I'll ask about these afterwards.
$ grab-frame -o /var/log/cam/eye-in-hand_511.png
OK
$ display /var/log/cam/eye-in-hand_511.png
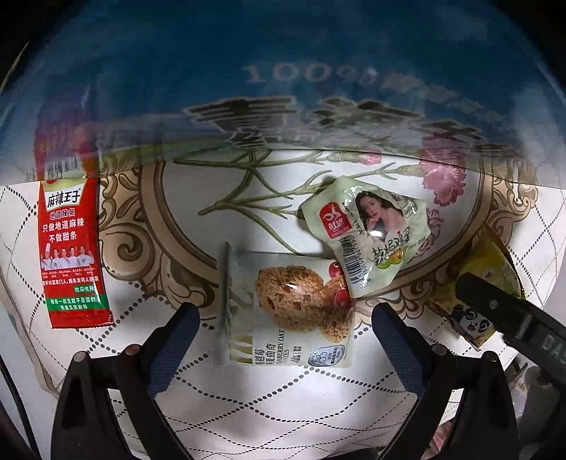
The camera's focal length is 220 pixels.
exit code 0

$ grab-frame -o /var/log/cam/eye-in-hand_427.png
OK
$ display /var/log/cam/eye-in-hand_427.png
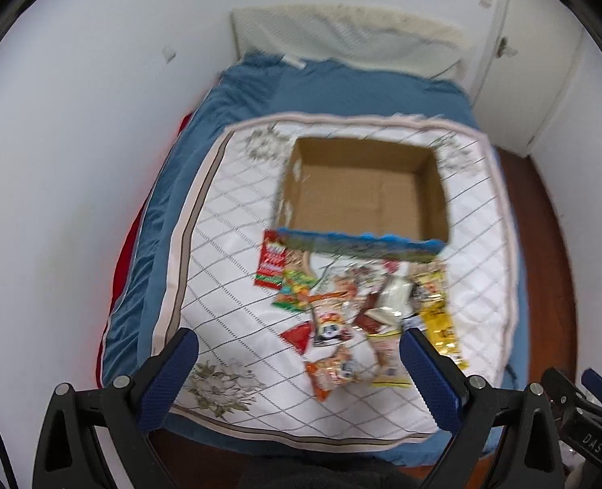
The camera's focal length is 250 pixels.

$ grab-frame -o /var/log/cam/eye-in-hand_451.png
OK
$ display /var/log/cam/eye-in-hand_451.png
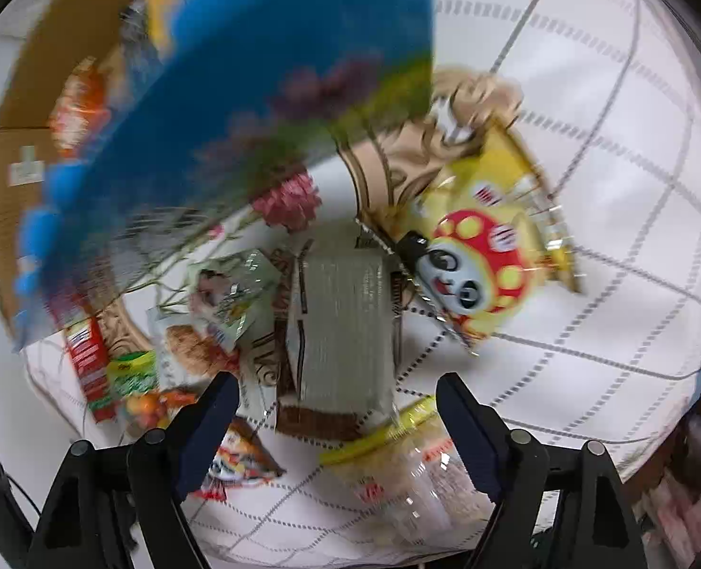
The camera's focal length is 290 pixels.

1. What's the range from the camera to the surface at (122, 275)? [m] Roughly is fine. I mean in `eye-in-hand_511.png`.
Around 0.11 metres.
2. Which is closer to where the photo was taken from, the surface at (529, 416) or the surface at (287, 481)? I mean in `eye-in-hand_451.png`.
The surface at (529, 416).
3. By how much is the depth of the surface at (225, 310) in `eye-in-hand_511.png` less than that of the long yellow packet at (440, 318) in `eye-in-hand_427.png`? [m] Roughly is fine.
0.32 metres.
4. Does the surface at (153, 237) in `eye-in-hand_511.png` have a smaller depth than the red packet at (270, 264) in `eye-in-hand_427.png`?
Yep.
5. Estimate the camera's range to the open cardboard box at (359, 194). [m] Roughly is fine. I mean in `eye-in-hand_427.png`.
Around 0.59 metres.
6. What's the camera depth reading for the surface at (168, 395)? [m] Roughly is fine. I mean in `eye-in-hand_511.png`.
Around 0.11 metres.
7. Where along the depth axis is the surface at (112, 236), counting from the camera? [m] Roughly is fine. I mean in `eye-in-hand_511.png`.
Around 0.11 metres.
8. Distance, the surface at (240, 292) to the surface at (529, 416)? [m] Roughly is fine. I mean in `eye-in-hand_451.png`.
Around 0.20 metres.
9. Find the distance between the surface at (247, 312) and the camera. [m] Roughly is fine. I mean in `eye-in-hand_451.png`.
Around 0.18 metres.
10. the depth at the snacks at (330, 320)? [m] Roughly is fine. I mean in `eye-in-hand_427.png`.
Around 0.48 metres.
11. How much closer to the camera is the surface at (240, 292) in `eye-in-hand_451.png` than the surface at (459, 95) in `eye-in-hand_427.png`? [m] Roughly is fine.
0.93 metres.
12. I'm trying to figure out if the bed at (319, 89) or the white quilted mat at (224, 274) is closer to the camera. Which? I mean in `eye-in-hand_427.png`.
The white quilted mat.
